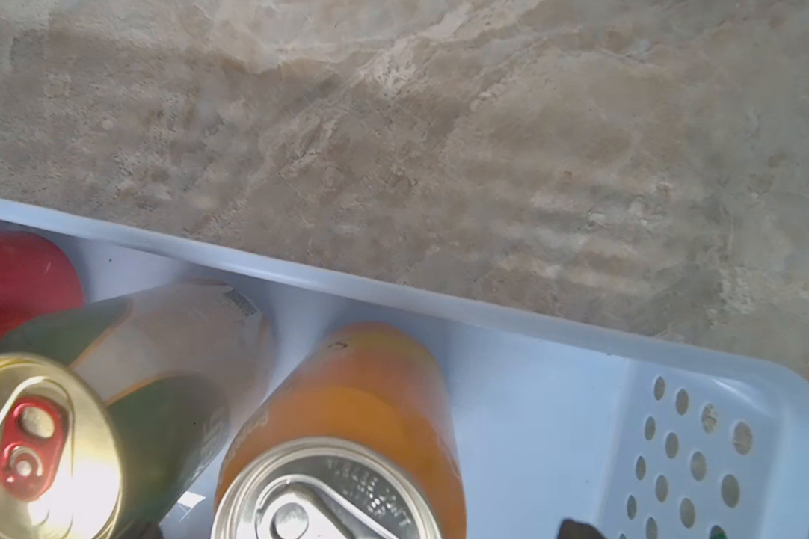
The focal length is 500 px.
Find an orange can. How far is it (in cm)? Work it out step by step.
Location: (337, 537)
Edges: (216, 493), (464, 504)
Span in the image = sqrt((464 - 216)**2 + (504 - 493)**2) = 248 px
True span ~ 5.9 cm
Depth = focal length * true span / span in the image = 500 * 5.9 / 248 = 11.9 cm
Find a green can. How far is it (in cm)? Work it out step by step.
Location: (93, 412)
Edges: (40, 318), (163, 516)
Span in the image = sqrt((163 - 40)**2 + (516 - 318)**2) = 233 px
True span ~ 6.1 cm
Depth = focal length * true span / span in the image = 500 * 6.1 / 233 = 13.1 cm
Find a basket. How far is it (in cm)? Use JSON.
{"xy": [656, 440], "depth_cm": 18.7}
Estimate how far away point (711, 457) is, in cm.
15.6
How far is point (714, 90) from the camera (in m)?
0.20
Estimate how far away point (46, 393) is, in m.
0.12
